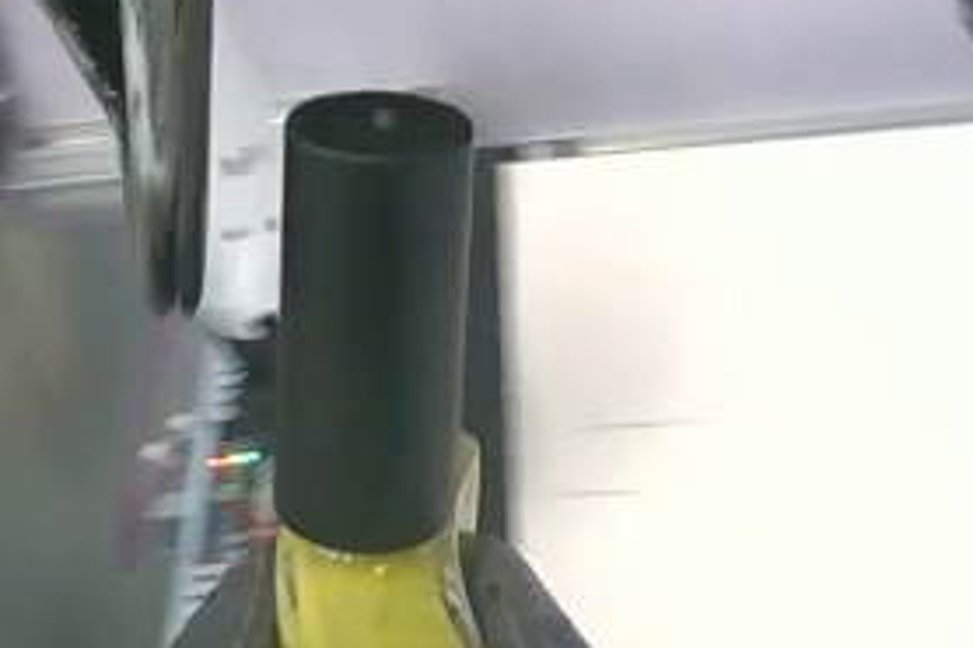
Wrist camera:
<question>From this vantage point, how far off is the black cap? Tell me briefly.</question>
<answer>Close to 10 cm.</answer>
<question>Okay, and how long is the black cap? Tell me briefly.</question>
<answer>Maybe 4 cm.</answer>
